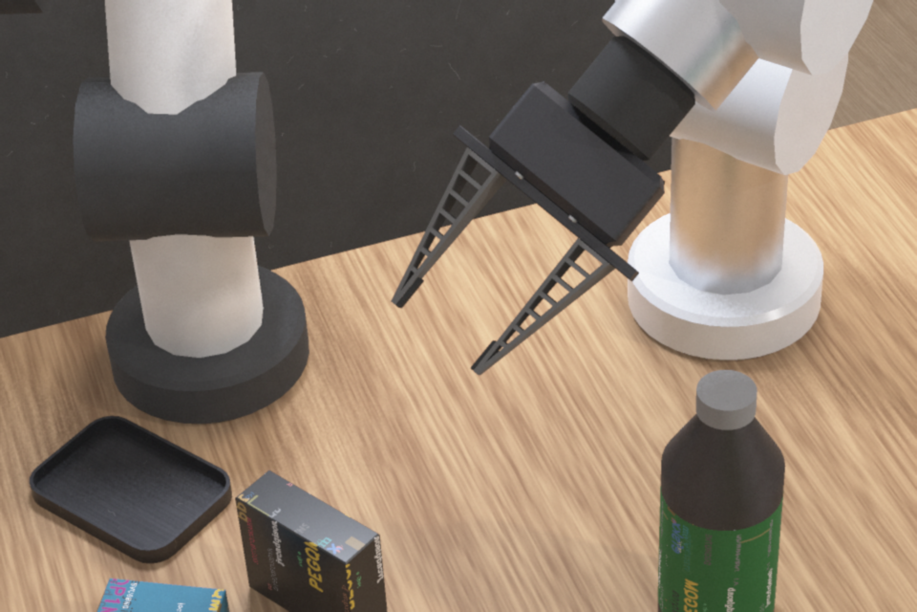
What's the distance from my viewpoint to the point at [412, 527]? [cm] Digits only.
121

What depth would a depth sensor at the camera report for the tray located at [131, 489]? [cm] Digits only.
124

Give me the range from the camera to the box located at [308, 551]. [cm] Digits only.
111

For the point at [242, 316] and the bottle located at [720, 505], whose distance to the camera is larger?
point at [242, 316]

What's the z-distance of the point at [245, 545] from the camera? [cm] Digits only.
115

